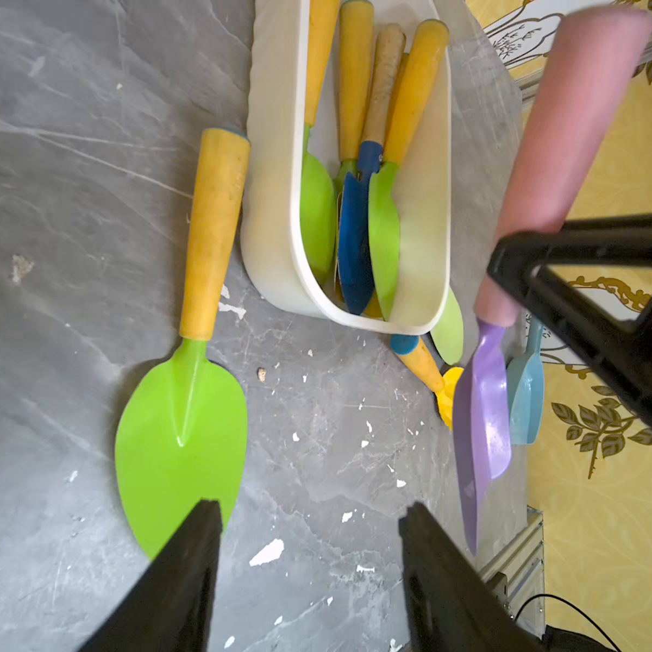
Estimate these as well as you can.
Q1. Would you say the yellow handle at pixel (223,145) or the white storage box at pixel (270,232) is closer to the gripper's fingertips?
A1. white storage box

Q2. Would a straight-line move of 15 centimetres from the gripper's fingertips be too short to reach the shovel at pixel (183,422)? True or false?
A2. false

